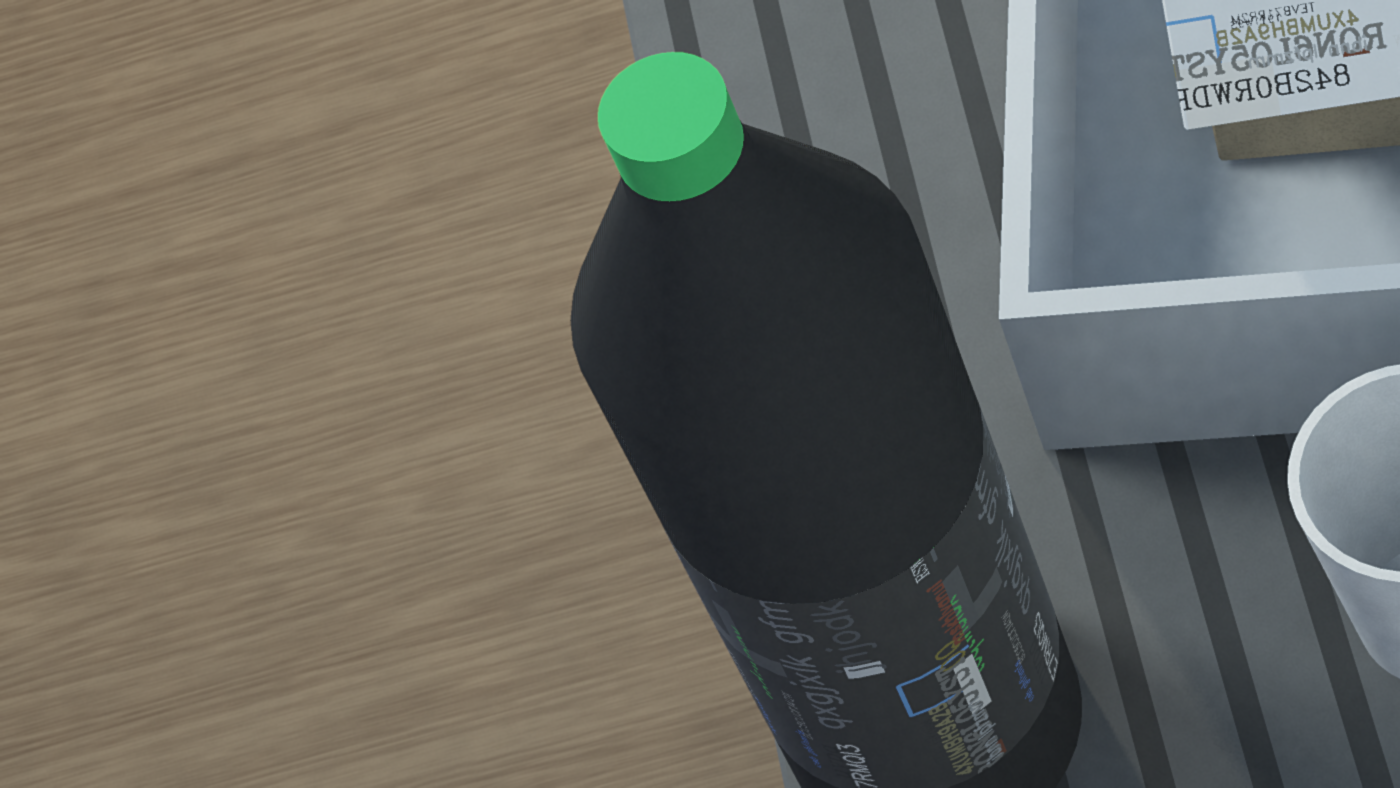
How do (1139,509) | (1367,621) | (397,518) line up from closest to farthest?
(1367,621) → (1139,509) → (397,518)

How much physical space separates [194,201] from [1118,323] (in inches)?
42.14

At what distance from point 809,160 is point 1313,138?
1.040 ft

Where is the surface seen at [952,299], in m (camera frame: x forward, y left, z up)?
(1.171, -0.079, 0.030)

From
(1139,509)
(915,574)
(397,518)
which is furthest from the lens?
(397,518)

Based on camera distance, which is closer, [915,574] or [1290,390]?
[915,574]

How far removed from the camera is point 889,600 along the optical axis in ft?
3.12

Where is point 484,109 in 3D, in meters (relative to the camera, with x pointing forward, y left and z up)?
(2.042, 0.118, 0.155)

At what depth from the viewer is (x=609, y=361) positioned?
0.89 metres

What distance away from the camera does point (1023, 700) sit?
103.0 centimetres

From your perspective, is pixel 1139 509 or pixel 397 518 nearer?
pixel 1139 509

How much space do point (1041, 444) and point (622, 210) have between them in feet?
0.99

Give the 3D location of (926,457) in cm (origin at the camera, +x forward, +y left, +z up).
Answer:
(91.9, -5.6, -1.6)

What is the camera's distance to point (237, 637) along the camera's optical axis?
74.93 inches

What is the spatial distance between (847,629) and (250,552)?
39.66 inches

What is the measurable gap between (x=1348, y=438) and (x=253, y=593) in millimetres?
974

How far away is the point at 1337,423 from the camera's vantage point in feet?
3.37

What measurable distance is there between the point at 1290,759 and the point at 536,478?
88.5 cm

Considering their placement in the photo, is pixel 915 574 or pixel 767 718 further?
pixel 767 718

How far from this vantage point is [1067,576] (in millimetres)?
1109

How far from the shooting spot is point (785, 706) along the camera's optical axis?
1.01 metres

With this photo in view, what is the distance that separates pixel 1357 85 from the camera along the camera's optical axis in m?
1.03

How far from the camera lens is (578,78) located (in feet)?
6.68
